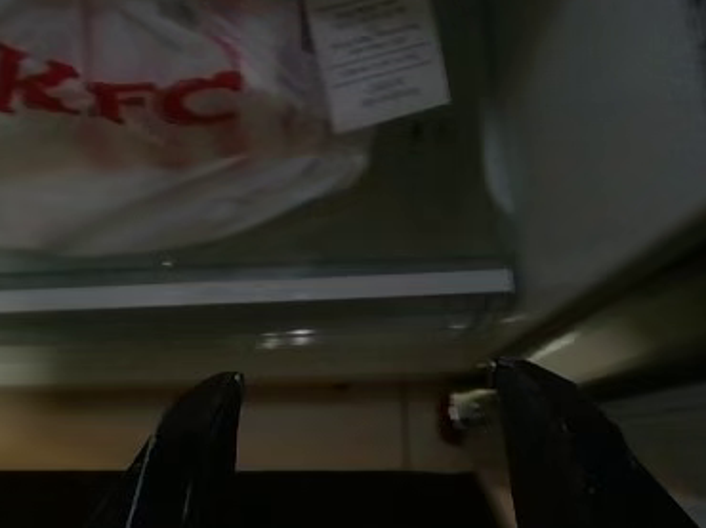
What's the camera depth reading for point (92, 275)?

36 cm

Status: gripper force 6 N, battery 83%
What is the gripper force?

6 N

quick q: the bag at (75, 79) farther from cam than point (111, 258)? Answer yes or no.

No

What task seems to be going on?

Reaching into a fridge, it seems

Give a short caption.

Gripper facing a dim, fridge-like shelf

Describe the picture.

In a dim, blurry view, two dark gripper fingers point toward a clear shelf with a white KFC bag and a printed paper slip on it.

between point (172, 456) and point (44, 267) which is further from camera

Point (44, 267)

